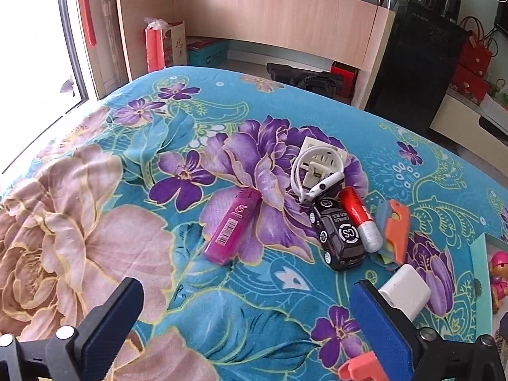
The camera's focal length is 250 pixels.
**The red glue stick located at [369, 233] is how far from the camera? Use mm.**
189 millimetres

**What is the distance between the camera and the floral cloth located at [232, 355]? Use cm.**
14.9 centimetres

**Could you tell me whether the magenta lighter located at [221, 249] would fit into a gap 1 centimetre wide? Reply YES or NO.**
NO

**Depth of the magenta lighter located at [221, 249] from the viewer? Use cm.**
19.3 centimetres

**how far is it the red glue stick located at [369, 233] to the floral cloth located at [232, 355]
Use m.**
0.144 metres

